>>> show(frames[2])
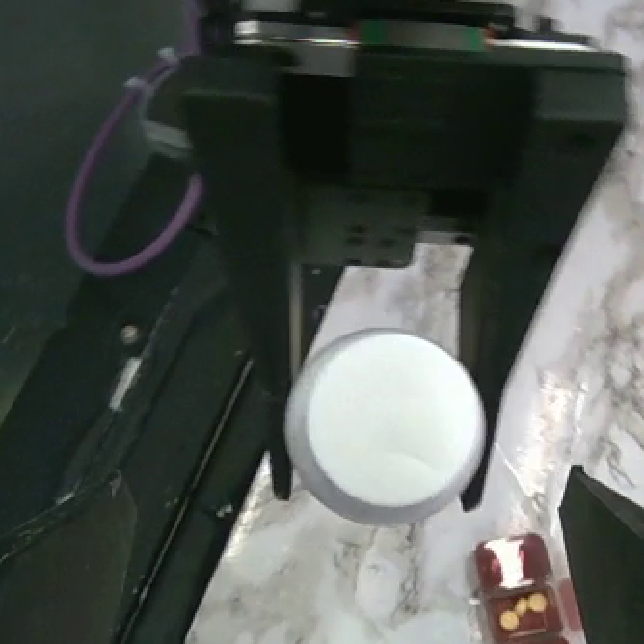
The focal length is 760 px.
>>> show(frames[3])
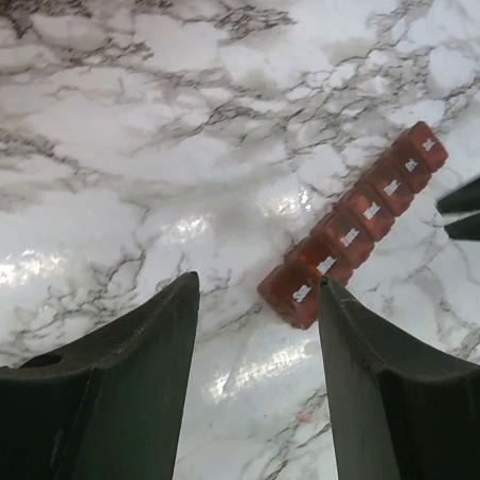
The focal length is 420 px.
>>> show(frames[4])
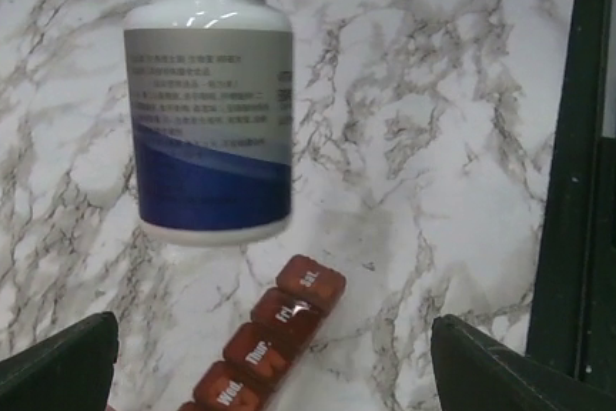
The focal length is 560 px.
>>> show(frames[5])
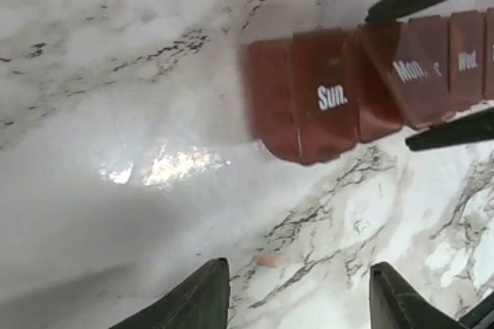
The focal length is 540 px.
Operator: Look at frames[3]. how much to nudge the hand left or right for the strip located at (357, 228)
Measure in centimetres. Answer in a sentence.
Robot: Centering the tool tip on the strip located at (357, 228) calls for a sideways translation of 6.4 centimetres right.
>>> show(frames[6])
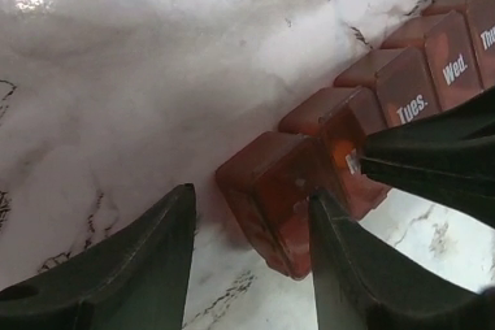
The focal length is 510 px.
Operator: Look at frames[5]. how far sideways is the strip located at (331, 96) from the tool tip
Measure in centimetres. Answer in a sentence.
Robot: The horizontal offset in the image from the tool tip to the strip located at (331, 96) is 1.0 centimetres right.
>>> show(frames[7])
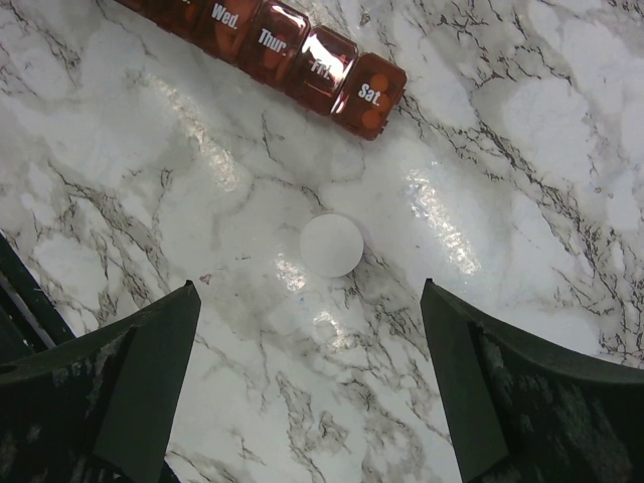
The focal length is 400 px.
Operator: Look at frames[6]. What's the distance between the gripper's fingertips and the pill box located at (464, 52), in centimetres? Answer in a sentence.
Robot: Measured at the fingertips, my distance to the pill box located at (464, 52) is 10.6 centimetres.
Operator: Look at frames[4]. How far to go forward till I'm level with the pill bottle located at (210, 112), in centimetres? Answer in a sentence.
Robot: Moving straight along its axis, the tool tip reaches the level of the pill bottle located at (210, 112) after 4.7 centimetres.
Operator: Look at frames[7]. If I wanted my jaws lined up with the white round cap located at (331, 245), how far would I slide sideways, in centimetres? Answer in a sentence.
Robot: The lateral shift required before the jaws line up with the white round cap located at (331, 245) is 1.1 centimetres right.
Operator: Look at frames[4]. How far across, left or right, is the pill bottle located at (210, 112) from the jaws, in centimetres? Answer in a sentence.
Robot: The off-center distance of the pill bottle located at (210, 112) from the gripper centerline is 1.7 centimetres left.
